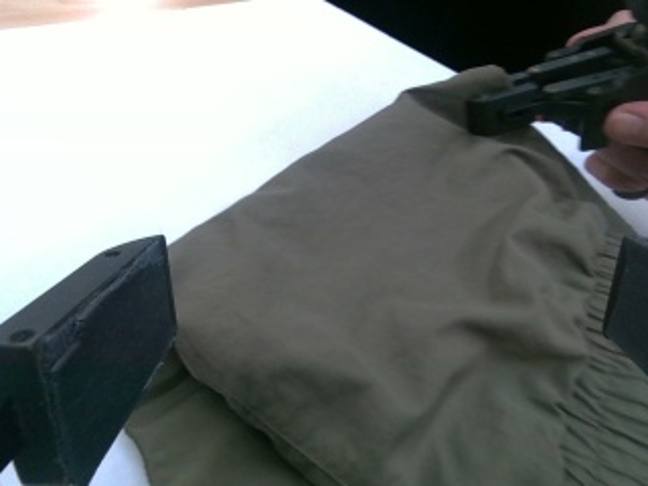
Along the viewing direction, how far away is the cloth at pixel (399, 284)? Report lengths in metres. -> Roughly 0.209 metres from the viewpoint.
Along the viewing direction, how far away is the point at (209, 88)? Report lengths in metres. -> Roughly 0.330 metres from the viewpoint.
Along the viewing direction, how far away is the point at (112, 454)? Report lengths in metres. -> Roughly 0.151 metres from the viewpoint.
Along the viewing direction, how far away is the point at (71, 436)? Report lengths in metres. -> Roughly 0.062 metres from the viewpoint.
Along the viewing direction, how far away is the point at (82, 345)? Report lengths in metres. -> Roughly 0.065 metres from the viewpoint.
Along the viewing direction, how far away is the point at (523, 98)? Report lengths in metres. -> Roughly 0.249 metres from the viewpoint.
